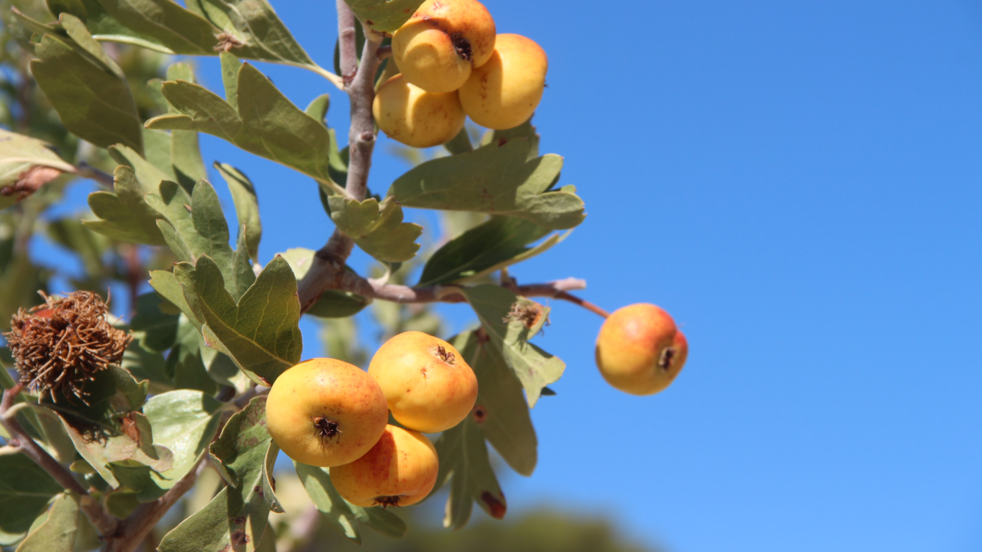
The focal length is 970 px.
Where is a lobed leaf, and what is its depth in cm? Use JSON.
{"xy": [251, 121], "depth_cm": 18.1}
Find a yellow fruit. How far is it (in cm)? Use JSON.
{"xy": [325, 412], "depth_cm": 14.9}
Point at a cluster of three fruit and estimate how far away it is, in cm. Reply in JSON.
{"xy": [360, 416], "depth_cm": 15.1}
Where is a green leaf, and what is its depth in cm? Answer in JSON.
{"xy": [493, 185], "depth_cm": 19.7}
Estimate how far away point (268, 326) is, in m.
0.16
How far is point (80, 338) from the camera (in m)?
0.18
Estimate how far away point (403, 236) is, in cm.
19.3
